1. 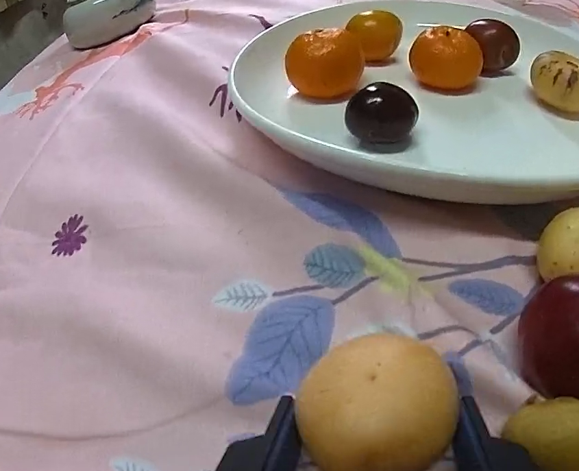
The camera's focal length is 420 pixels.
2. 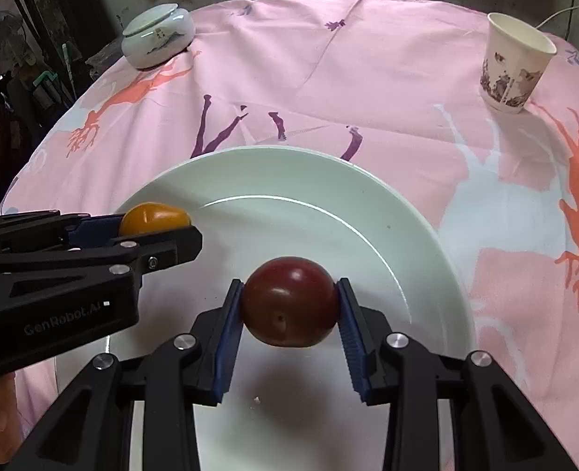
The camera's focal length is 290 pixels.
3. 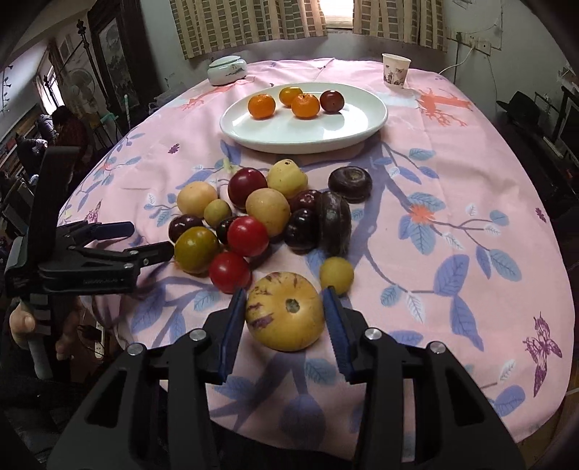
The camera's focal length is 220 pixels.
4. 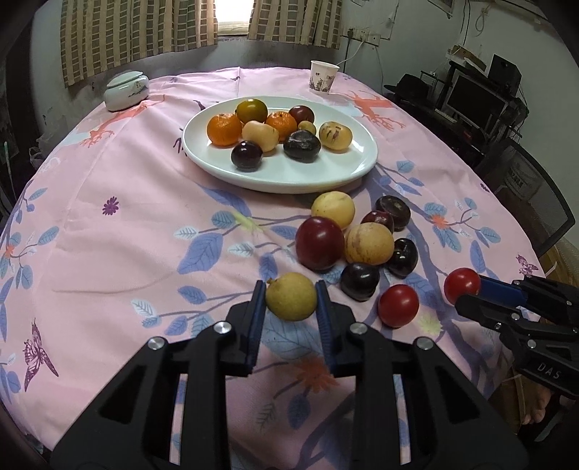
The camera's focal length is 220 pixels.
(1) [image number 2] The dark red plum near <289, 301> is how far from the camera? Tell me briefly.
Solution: Somewhere near 0.106 meters.
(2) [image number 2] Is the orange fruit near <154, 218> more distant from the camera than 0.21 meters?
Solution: Nope
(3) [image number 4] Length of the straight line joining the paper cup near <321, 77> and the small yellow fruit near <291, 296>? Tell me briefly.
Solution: 0.534 meters
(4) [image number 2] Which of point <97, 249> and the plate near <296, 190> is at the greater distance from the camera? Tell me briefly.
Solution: My answer is the plate near <296, 190>.
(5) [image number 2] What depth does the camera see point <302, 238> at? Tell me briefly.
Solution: Roughly 0.176 meters from the viewpoint.
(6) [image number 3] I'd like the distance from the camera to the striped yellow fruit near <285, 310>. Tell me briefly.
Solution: Its depth is about 0.103 meters.
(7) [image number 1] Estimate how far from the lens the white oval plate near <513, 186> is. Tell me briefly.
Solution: 0.135 meters from the camera.
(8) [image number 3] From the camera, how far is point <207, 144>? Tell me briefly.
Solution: About 0.327 meters from the camera.
